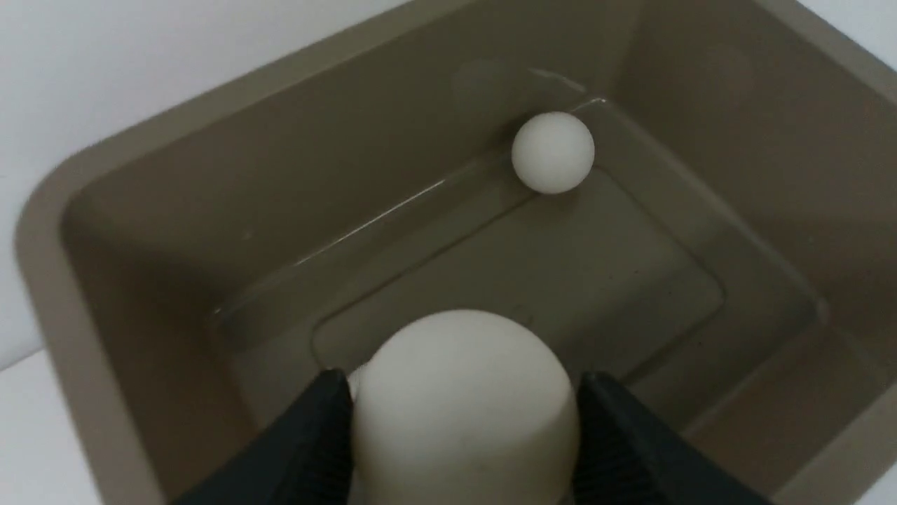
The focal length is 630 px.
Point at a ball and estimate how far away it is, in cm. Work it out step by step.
Position in the image: (552, 151)
Endpoints: (511, 153), (594, 153)
Size in pixels = 594 - 511 = 83 px
Real size ≈ 4.0 cm
Depth = focal length × real size / size in pixels = 630 × 4.0 / 83 = 30.4 cm
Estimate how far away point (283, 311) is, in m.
0.298
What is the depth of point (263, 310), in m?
0.298
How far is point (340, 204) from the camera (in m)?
0.291
